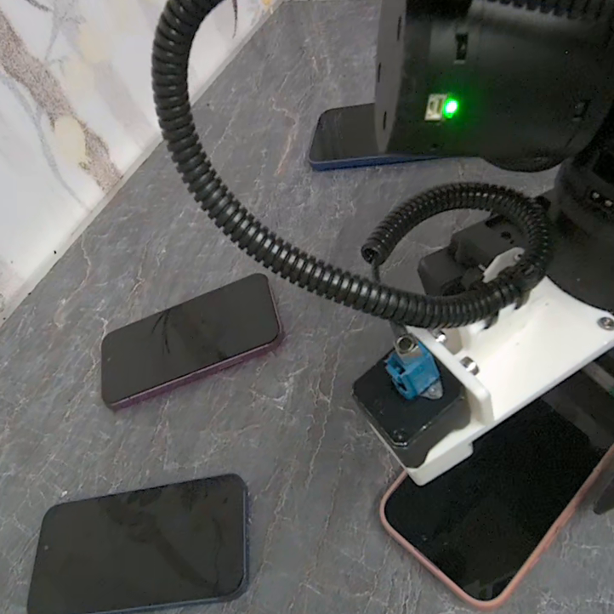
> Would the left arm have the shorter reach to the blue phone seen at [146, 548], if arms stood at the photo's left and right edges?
Yes.
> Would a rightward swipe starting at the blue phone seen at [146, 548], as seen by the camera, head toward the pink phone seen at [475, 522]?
Yes.
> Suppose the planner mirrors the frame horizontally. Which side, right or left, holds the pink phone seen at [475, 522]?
Left.
